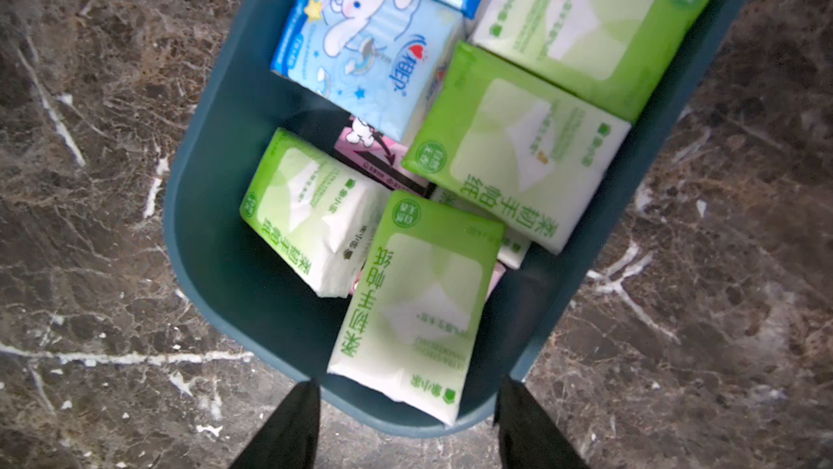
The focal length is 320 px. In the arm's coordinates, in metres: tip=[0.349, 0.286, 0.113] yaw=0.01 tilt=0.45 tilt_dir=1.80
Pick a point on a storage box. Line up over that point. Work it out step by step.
Storage box: at (207, 231)
Spot straight below the gripper: (415, 340)
Gap right in the image: about -0.098 m
Gap up in the image: about 0.038 m
Image right, in the arm's axes = (cos(yaw), sin(yaw)) = (cos(0.01), sin(0.01)) = (1.000, 0.010)
Image up, in the arm's axes = (-sin(yaw), cos(yaw)) = (-0.010, 1.000)
Move = gap right * image right + gap up * image up = -0.098 * (1.000, 0.010) + 0.038 * (-0.010, 1.000) = (-0.098, 0.037) m
Target = tip + move = (0.349, 0.286) + (-0.098, 0.037) = (0.251, 0.323) m
Length of the move = sqrt((-0.098)^2 + 0.037^2) = 0.105 m
Lined up to begin with (within 0.02 m)? 0.105 >= 0.02, so no
